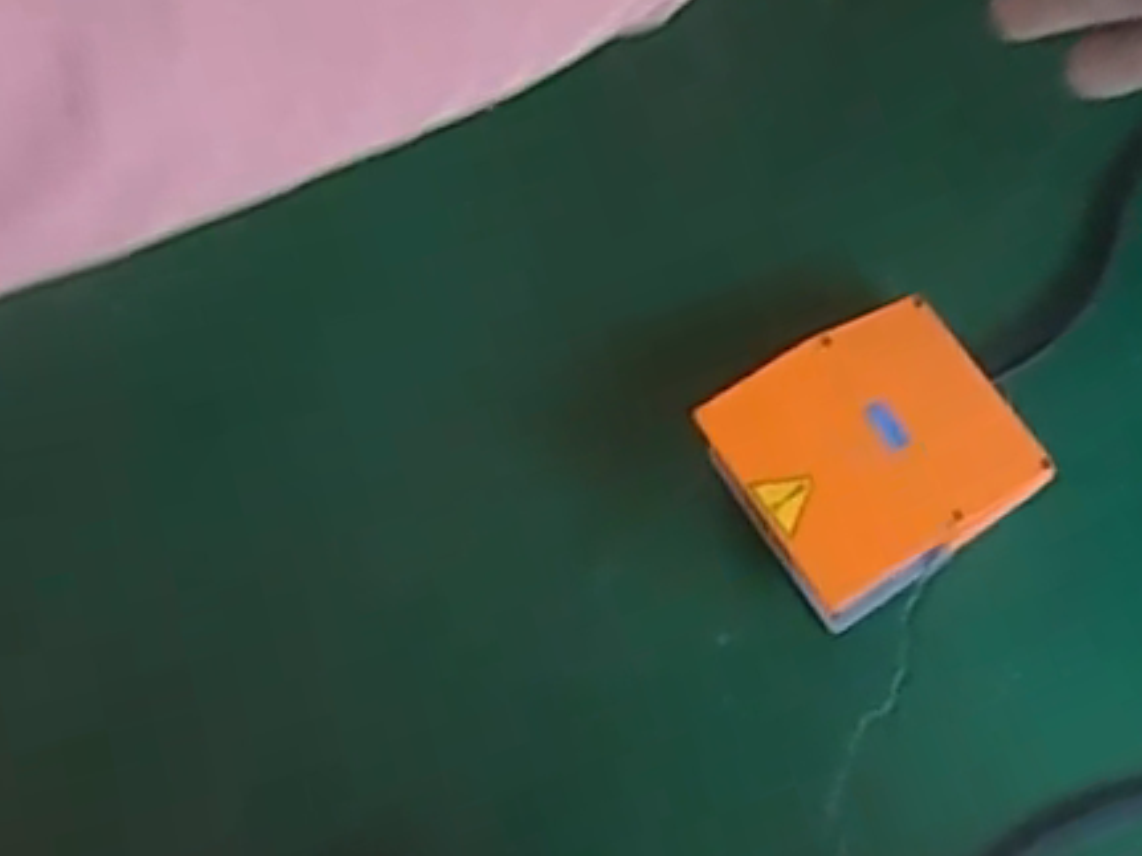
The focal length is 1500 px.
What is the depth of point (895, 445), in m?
1.08
